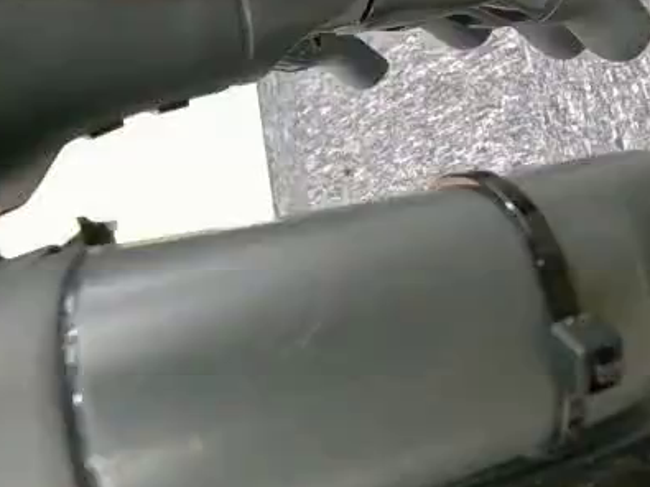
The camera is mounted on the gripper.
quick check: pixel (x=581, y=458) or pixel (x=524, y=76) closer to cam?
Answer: pixel (x=581, y=458)
